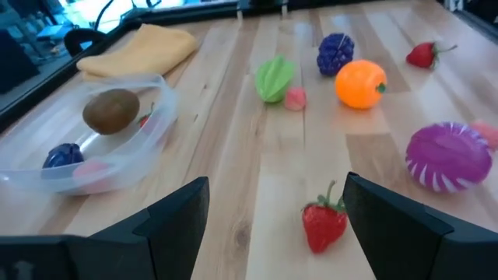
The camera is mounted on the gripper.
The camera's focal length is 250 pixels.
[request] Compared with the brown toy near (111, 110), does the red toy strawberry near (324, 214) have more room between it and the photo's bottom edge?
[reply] no
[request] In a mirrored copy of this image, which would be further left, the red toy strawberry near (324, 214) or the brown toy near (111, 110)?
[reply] the red toy strawberry
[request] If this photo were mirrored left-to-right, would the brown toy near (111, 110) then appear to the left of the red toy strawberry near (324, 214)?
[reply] no
